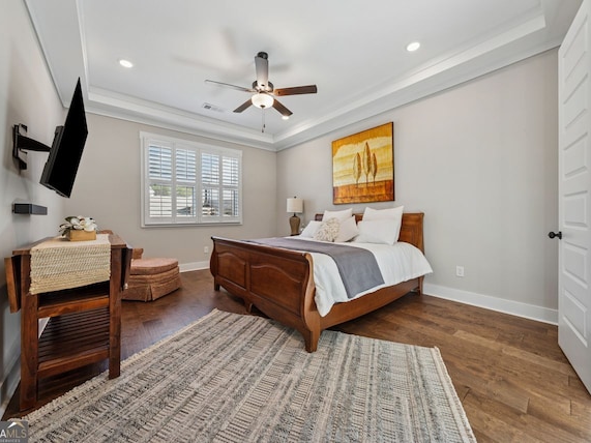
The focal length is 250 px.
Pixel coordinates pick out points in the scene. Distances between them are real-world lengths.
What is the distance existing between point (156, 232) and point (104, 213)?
2.66ft

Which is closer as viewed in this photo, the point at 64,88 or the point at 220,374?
the point at 220,374

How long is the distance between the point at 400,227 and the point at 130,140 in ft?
14.6

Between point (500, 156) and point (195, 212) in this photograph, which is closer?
point (500, 156)

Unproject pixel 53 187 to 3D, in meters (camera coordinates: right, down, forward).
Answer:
(-1.58, -0.22, 1.62)

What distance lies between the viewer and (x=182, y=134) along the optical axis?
4.66m

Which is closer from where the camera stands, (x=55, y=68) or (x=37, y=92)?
(x=37, y=92)

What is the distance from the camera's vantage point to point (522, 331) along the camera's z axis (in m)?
2.22

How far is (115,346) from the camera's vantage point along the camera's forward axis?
153cm

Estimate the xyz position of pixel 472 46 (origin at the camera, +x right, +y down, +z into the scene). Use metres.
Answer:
(1.85, -1.83, 2.62)

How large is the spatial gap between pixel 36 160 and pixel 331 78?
10.8 feet

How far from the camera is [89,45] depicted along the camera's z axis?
2665 mm

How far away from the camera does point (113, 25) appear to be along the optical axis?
2.41 m

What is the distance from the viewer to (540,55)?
8.04 ft

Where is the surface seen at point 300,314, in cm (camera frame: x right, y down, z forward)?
(4, 70, 189)

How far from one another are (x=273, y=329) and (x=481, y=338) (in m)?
1.76

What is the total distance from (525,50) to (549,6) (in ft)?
1.80

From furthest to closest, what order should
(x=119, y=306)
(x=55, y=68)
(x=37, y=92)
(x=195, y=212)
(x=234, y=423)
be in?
1. (x=195, y=212)
2. (x=55, y=68)
3. (x=37, y=92)
4. (x=119, y=306)
5. (x=234, y=423)

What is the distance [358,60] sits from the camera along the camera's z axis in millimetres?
2965

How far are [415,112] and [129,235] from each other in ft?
15.7

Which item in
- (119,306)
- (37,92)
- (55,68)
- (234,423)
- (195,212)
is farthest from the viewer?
(195,212)

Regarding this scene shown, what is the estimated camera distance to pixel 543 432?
1187mm

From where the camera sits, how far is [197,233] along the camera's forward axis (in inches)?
191
